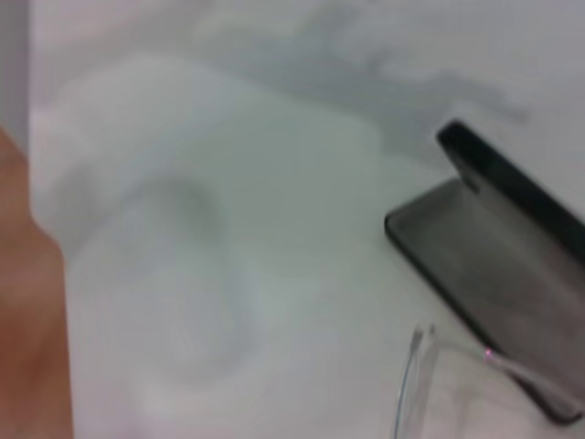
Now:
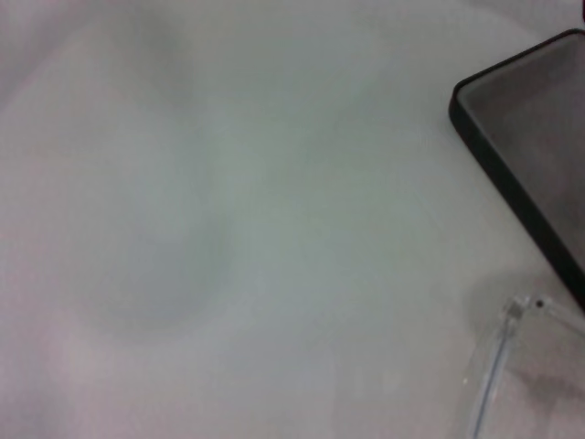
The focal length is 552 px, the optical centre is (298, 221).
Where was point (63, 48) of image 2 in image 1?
[140, 203]
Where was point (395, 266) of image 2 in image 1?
[363, 323]
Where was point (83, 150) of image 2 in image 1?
[156, 266]
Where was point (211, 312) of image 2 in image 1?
[244, 362]
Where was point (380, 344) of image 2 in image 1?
[357, 374]
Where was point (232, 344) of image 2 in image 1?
[259, 382]
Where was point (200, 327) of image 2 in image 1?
[237, 373]
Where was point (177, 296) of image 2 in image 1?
[221, 354]
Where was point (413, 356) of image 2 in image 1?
[379, 380]
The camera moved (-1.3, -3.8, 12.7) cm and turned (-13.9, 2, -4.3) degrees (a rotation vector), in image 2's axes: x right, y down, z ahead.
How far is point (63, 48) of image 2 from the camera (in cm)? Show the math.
Match in image 1: (140, 203)
Lens distortion: small
Corrected for the turn = (140, 203) rotated by (13.9, -2, 4.3) degrees = (119, 51)
Disparity in x = 119 − 63 = 56 px
Pixels from centre = 119 − 298 = -179 px
Depth = (focal length × move right − pixels from centre × move ahead) ÷ disparity = (552 × (-1.3) − (-179) × 12.7) ÷ 56 = (-717.6 − (-2273.3)) ÷ 56 = 1555.7 ÷ 56 = 27.8 cm
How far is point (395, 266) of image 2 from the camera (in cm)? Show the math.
Match in image 1: (363, 323)
Lens distortion: small
Corrected for the turn = (363, 323) rotated by (13.9, -2, 4.3) degrees = (340, 192)
Disparity in y = 192 − 266 = -74 px
Pixels from centre = 192 − 221 = -29 px
Depth = (focal length × move down − pixels from centre × move ahead) ÷ disparity = (552 × (-3.8) − (-29) × 12.7) ÷ (-74) = (-2097.6 − (-368.3)) ÷ (-74) = -1729.3 ÷ (-74) = 23.4 cm
